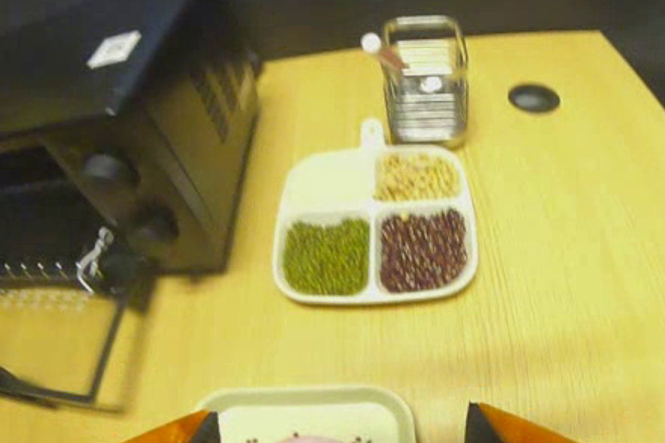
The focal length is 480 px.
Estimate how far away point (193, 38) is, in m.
0.35
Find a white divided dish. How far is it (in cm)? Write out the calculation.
Location: (330, 178)
Opposite edges: (278, 211), (472, 211)
Size in pixels = 472 − 278 = 194 px
Physical size ≈ 15.9 cm
Distance = focal length × physical size ÷ size in pixels = 480 × 15.9 ÷ 194 = 39.3 cm
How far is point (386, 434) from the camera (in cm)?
27.8
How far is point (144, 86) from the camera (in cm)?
27.6
